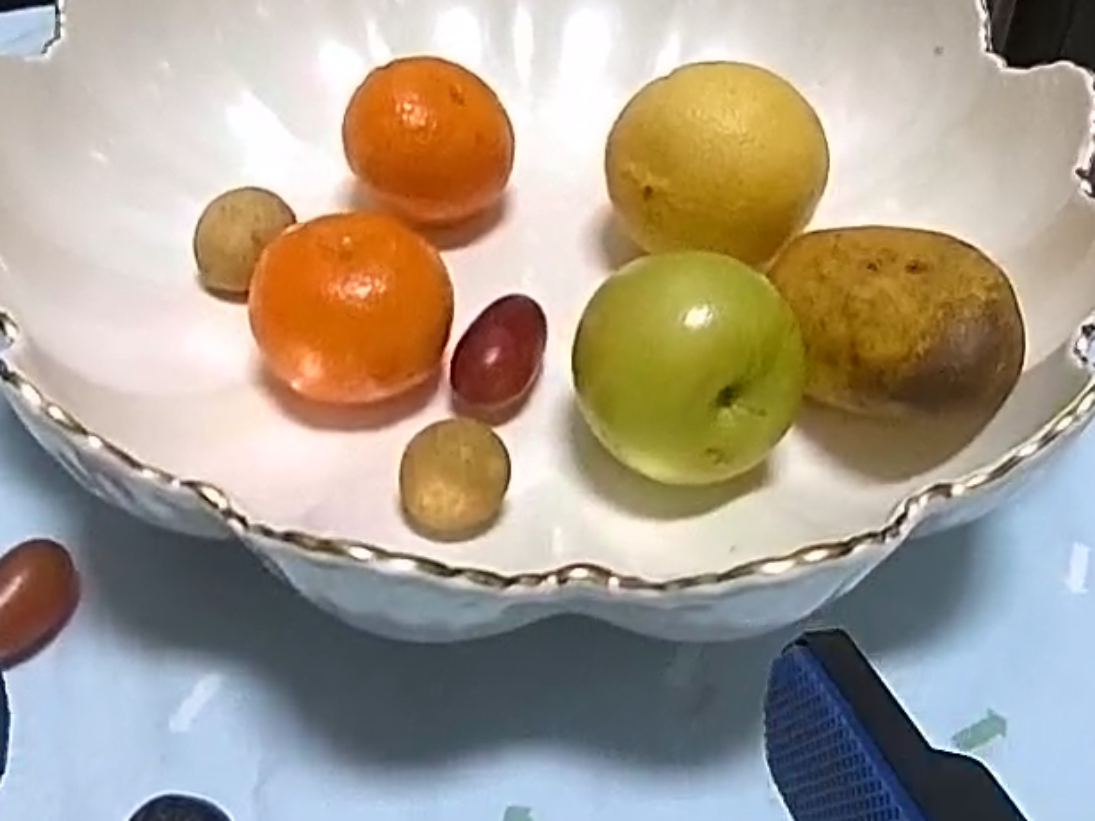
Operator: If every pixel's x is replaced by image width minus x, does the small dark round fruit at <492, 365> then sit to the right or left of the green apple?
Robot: Right
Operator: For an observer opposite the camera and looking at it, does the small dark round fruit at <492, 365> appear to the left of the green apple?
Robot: No
